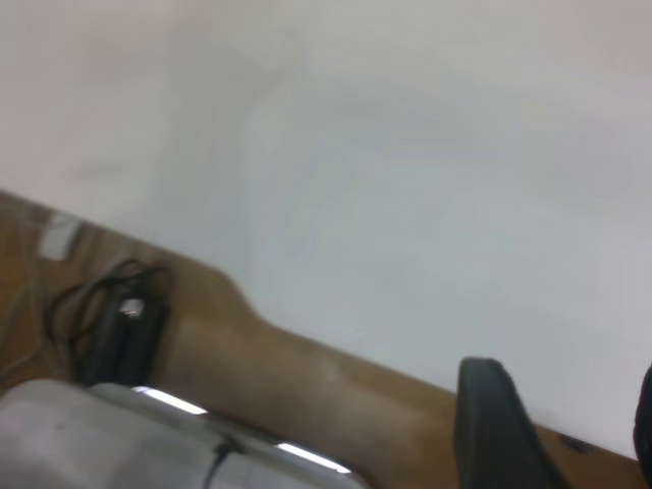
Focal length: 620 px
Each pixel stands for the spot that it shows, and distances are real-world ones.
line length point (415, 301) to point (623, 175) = 0.172 m
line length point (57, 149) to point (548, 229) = 0.380 m
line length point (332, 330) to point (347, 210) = 0.090 m
